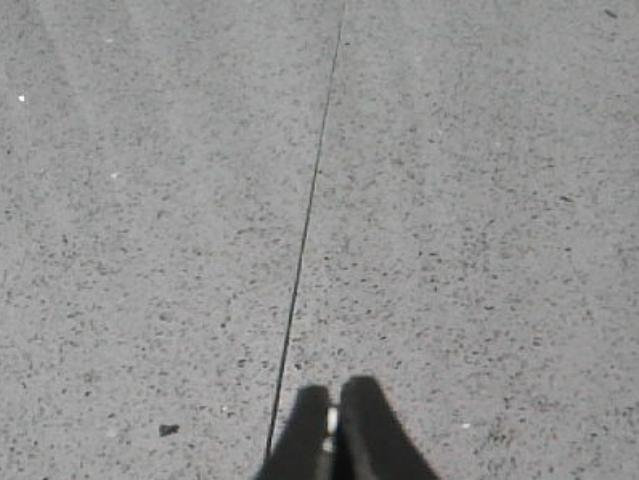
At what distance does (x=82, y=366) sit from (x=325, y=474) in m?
0.270

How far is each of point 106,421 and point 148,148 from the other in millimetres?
174

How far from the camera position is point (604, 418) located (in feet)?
0.955

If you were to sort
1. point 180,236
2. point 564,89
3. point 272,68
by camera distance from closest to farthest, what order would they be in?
point 180,236 → point 564,89 → point 272,68

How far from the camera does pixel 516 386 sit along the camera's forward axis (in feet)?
1.000

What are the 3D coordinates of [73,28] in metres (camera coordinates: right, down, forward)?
(-0.170, -0.146, 0.548)

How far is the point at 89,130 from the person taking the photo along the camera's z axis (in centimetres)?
45.8

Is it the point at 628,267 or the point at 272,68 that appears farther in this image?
the point at 272,68

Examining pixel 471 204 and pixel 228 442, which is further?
pixel 471 204

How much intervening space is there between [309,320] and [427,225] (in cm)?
7.7

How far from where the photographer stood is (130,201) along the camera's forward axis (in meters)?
0.409

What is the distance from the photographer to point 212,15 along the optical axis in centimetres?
54.0

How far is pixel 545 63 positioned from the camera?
1.496 feet

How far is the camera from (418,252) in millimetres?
361

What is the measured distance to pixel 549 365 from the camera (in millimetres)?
310

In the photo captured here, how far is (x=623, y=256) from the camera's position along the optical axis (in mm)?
345

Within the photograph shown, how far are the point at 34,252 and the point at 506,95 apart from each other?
0.262m

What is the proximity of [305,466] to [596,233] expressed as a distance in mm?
297

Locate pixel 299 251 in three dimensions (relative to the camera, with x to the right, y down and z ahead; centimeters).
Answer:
(-0.9, 0.5, 36.9)

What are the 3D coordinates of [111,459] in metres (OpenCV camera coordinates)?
(-0.078, 0.083, 0.302)

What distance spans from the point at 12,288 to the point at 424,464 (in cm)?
32.5

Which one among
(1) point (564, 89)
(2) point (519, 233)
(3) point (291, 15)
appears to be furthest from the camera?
(3) point (291, 15)

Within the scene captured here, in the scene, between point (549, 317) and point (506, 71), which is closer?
point (549, 317)
